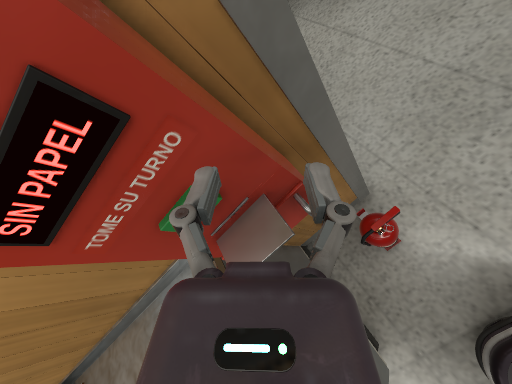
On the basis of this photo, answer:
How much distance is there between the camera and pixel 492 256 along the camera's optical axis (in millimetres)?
880

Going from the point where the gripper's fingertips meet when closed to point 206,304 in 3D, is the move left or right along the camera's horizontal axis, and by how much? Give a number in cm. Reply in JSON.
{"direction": "left", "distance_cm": 1.7}

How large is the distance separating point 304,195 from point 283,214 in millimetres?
54

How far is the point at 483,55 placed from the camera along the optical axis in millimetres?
1059

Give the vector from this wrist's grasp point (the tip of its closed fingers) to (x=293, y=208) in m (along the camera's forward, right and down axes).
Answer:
(0.268, 0.070, 0.039)

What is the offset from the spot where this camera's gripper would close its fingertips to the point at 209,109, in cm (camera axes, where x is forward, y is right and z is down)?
(6.5, -4.7, -7.0)

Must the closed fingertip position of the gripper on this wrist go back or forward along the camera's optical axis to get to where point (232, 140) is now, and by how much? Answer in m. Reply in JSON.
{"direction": "forward", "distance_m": 0.085}

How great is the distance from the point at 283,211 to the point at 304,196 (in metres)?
0.049

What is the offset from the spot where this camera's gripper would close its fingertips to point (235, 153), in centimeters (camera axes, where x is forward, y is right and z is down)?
(9.9, -2.6, -3.6)

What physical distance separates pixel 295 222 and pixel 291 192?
131mm

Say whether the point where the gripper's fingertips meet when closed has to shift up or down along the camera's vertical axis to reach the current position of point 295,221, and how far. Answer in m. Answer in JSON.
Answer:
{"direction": "down", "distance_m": 0.073}

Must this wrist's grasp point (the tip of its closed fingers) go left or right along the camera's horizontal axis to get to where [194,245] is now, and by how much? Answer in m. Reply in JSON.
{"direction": "left", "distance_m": 0.029}

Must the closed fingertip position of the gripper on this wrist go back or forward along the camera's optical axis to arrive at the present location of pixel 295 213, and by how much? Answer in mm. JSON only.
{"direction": "forward", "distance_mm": 291}

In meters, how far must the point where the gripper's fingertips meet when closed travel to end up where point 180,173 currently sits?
0.114

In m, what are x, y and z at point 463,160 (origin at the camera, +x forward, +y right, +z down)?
(1.007, 1.059, -0.161)

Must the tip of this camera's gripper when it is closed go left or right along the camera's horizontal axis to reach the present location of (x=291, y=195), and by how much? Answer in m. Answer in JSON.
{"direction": "right", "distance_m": 0.059}

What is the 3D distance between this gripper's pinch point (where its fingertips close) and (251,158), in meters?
0.123

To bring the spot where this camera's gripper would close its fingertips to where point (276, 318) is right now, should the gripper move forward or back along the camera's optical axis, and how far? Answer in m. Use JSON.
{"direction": "back", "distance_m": 0.070}

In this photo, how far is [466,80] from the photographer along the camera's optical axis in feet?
3.526

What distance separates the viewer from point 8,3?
0.088m
